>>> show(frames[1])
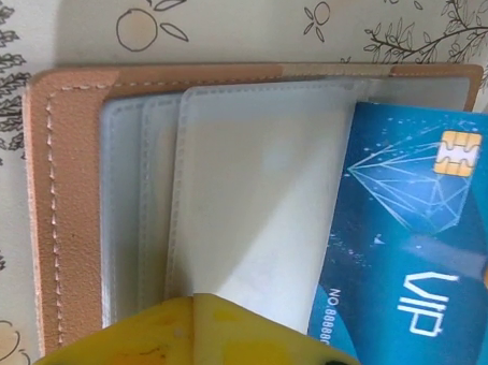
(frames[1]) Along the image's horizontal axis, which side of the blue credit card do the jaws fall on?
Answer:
left
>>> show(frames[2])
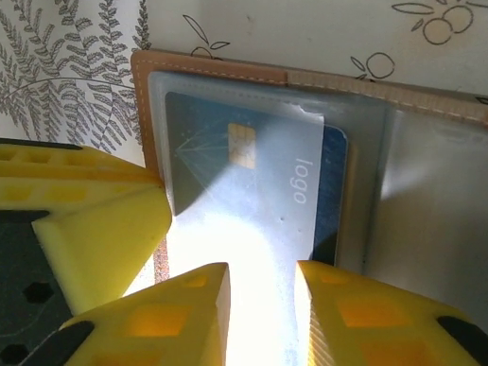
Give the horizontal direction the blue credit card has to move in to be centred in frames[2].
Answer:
left
